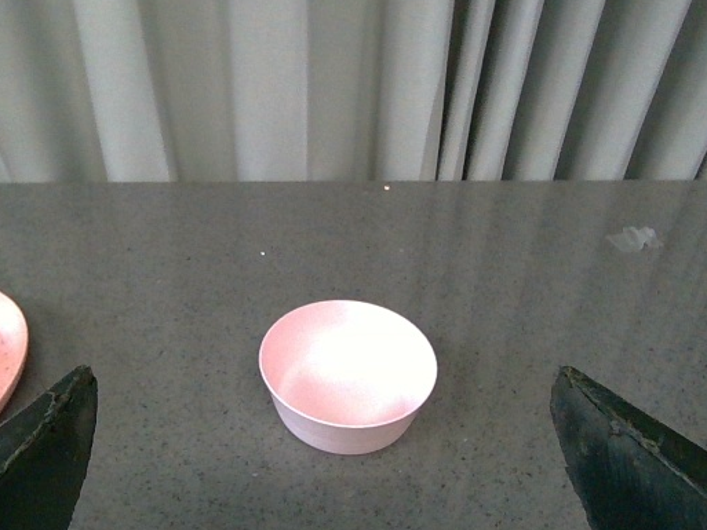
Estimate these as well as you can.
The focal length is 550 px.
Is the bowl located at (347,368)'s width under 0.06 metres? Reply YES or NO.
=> NO
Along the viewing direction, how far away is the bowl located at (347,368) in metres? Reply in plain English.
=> It's about 0.433 metres away.
